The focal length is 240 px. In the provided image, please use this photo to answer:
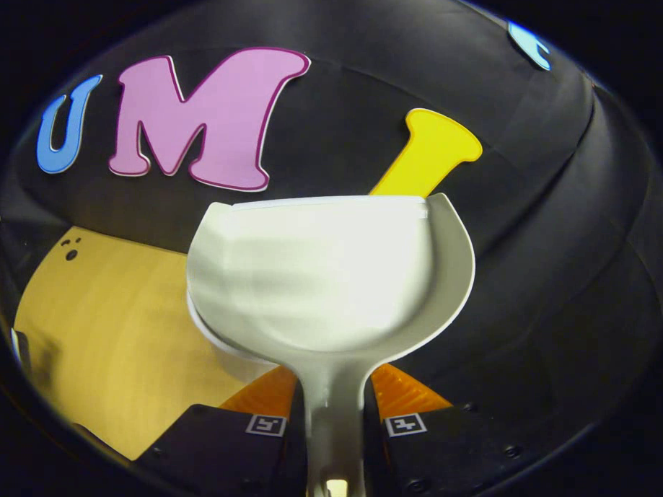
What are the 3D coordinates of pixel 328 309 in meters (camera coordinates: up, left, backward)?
(-0.048, 0.002, -0.156)

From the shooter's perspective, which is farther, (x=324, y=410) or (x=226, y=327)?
(x=226, y=327)

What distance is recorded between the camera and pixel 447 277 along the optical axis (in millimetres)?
149

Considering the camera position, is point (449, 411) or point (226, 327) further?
point (226, 327)

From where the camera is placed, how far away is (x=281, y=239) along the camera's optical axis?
0.182 metres

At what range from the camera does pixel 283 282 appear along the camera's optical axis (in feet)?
0.548

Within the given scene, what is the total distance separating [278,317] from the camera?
0.508ft

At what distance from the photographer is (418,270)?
163 mm

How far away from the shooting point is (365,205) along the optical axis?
7.27 inches

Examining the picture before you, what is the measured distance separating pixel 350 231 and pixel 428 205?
0.240 feet

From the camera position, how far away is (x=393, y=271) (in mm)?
165

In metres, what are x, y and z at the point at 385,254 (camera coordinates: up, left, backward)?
(-0.005, -0.041, -0.171)

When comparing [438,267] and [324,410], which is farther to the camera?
[438,267]

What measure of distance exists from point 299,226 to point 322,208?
0.025 m

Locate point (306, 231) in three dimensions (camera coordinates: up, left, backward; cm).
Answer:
(1.5, 1.9, -18.2)

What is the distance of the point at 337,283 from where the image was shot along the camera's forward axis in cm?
16.4

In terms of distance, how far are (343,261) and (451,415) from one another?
5.32 inches

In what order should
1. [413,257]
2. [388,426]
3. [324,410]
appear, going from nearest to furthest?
[388,426] < [324,410] < [413,257]

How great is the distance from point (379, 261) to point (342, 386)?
0.104 meters

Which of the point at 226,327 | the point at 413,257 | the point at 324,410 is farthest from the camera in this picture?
the point at 413,257

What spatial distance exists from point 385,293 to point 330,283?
1.59 inches

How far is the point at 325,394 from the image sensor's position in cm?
9.0

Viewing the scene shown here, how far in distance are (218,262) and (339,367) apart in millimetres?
125
